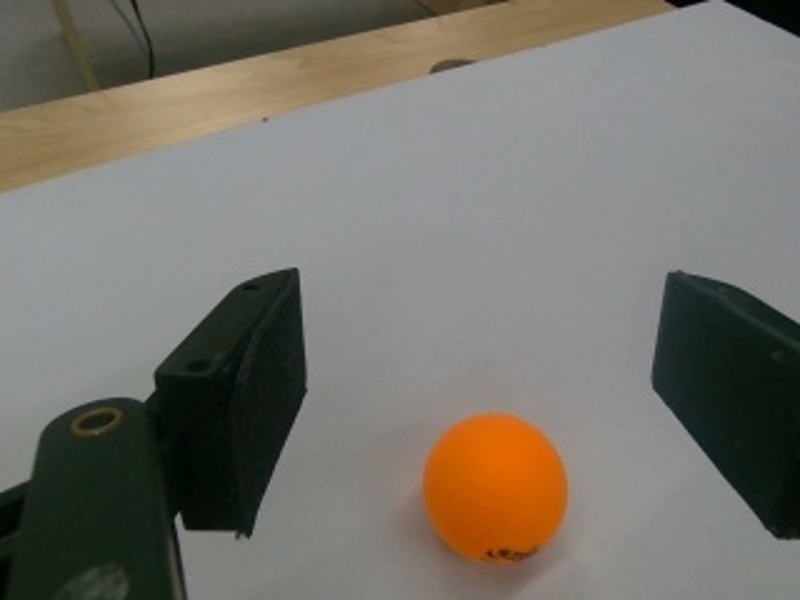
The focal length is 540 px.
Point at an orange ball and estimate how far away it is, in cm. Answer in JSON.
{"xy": [493, 481], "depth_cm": 13.8}
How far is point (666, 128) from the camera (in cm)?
31.5
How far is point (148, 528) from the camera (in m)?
0.049
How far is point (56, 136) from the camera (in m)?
0.299
